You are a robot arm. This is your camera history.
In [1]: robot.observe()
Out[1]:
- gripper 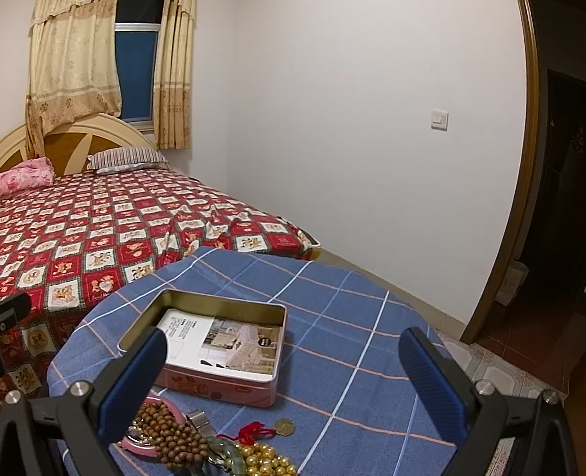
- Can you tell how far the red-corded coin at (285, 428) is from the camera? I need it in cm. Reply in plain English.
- From where the picture was taken, the red-corded coin at (285, 428) is about 25.3 centimetres away.
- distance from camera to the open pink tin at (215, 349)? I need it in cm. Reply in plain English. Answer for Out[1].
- The camera is separated from the open pink tin at (215, 349) by 35.9 centimetres.
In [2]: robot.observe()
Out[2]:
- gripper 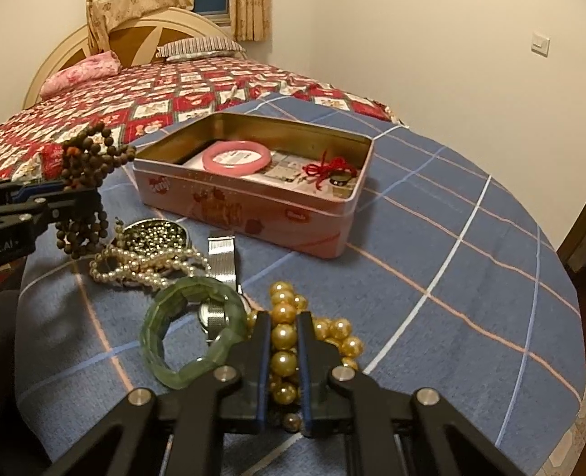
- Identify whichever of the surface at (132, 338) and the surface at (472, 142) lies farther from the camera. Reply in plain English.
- Between the surface at (132, 338) and the surface at (472, 142), the one lying at greater depth is the surface at (472, 142).
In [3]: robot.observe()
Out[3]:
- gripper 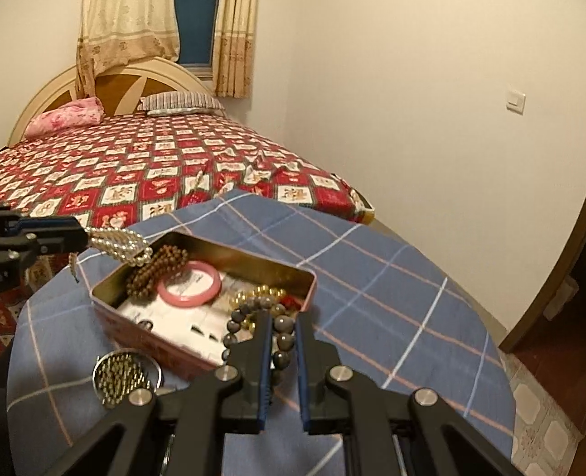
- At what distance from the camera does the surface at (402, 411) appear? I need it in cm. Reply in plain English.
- The distance between the camera and the surface at (402, 411) comes out to 6.2 centimetres.
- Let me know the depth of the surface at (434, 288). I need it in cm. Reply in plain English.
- The surface at (434, 288) appears at a camera distance of 36.7 centimetres.
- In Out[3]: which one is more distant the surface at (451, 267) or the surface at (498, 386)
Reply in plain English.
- Between the surface at (451, 267) and the surface at (498, 386), the more distant from the lens is the surface at (451, 267).
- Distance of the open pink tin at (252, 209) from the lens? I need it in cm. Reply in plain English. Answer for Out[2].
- Looking through the camera, the open pink tin at (252, 209) is about 19.7 centimetres away.
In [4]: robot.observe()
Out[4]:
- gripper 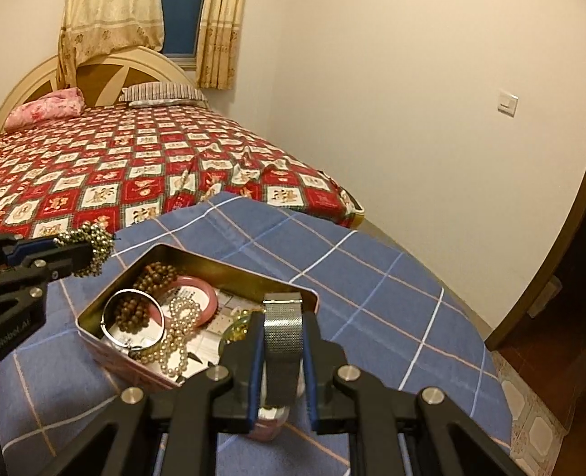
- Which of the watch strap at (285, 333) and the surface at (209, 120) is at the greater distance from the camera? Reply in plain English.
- Comparing the watch strap at (285, 333) with the surface at (209, 120), the object at greater depth is the surface at (209, 120).
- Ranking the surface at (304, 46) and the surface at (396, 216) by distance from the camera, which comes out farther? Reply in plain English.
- Depth comparison of the surface at (304, 46) and the surface at (396, 216): the farther is the surface at (304, 46).
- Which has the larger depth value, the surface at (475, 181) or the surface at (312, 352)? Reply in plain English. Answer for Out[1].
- Of the surface at (475, 181) and the surface at (312, 352), the camera is farther from the surface at (475, 181).
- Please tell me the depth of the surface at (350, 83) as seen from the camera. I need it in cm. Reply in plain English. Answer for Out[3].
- Seen from the camera, the surface at (350, 83) lies at a depth of 172.7 centimetres.
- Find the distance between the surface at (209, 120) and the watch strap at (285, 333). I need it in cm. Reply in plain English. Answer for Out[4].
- The surface at (209, 120) and the watch strap at (285, 333) are 140.8 centimetres apart.
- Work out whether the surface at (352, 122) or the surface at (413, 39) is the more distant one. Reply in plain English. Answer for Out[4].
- Comparing the surface at (352, 122) with the surface at (413, 39), the object at greater depth is the surface at (352, 122).
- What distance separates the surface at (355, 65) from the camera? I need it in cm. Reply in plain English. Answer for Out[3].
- The surface at (355, 65) lies at roughly 163.1 centimetres from the camera.
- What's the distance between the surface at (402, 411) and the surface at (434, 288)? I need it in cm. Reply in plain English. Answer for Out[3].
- Measured in 3D, the distance from the surface at (402, 411) to the surface at (434, 288) is 35.5 centimetres.
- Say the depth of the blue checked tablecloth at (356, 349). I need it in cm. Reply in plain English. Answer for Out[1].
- Judging by eye, the blue checked tablecloth at (356, 349) is 38.3 centimetres from the camera.
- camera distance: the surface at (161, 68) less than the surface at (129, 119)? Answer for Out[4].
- No.
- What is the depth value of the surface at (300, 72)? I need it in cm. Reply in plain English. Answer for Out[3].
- Along the camera's viewing axis, the surface at (300, 72) is 220.2 centimetres out.
